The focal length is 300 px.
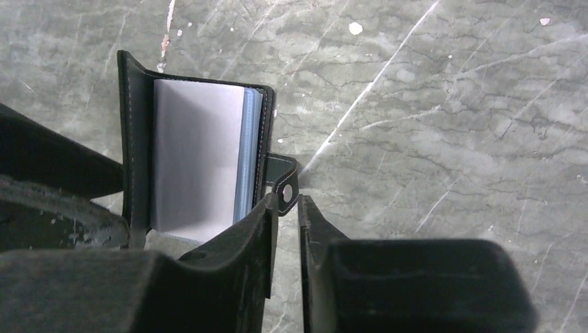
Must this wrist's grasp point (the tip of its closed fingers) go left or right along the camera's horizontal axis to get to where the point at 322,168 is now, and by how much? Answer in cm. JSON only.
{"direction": "right", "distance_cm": 2.0}

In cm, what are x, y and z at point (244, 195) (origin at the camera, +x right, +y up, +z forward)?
(-3.4, -1.9, 18.5)

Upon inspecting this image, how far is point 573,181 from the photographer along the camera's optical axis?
0.543 feet

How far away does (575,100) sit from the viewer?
0.524 feet

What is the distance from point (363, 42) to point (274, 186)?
0.099m

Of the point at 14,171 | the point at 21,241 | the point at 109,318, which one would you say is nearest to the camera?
the point at 109,318

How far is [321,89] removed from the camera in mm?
183

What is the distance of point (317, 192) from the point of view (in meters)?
0.193

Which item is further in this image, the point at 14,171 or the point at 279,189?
the point at 279,189

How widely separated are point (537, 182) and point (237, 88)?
18.1 centimetres

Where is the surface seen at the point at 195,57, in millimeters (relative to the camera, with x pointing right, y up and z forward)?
(-68, 69, 194)

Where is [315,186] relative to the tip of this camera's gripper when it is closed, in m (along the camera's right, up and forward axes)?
(0.016, 0.005, 0.043)

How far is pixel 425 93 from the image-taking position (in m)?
0.173

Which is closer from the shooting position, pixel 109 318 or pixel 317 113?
pixel 109 318

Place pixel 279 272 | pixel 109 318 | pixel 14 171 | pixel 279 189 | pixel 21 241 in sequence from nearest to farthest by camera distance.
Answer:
pixel 109 318, pixel 21 241, pixel 14 171, pixel 279 189, pixel 279 272

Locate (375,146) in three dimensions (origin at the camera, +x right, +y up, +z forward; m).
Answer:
(0.046, 0.011, 0.182)

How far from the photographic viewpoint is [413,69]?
0.564 feet

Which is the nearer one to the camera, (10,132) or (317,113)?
(10,132)

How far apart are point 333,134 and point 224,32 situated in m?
0.094

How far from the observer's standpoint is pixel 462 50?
166mm

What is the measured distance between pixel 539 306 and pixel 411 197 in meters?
0.100

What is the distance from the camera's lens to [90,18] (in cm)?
20.4

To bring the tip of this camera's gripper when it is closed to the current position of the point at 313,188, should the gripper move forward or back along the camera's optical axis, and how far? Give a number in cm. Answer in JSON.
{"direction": "forward", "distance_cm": 4.4}

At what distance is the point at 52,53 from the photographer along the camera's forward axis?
0.699 ft

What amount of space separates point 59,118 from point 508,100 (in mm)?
299

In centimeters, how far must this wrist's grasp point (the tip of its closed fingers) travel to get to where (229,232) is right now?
5.7

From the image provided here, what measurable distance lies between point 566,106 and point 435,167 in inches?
2.92
